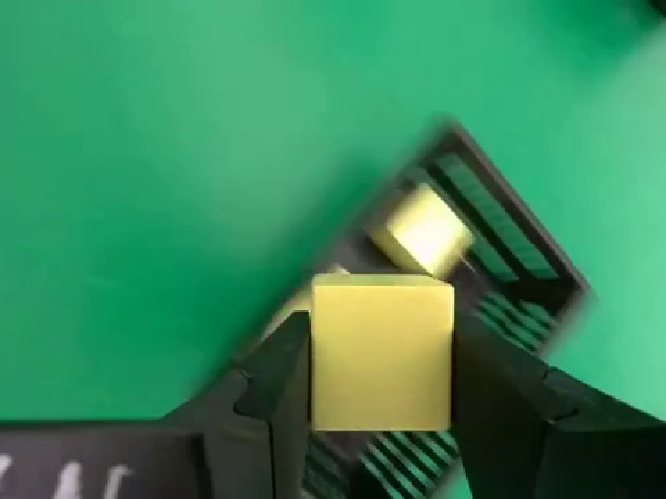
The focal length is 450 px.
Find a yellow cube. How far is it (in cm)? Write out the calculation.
Location: (425, 236)
Edge pixels: (398, 264), (451, 211)
Size in the image = √((451 − 398)² + (264 − 211)²) = 75 px
Real size ≈ 3.5 cm
Depth = focal length × real size / size in the image = 450 × 3.5 / 75 = 21.0 cm
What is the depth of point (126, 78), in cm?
20.3
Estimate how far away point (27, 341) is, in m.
0.193
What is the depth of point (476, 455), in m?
0.080
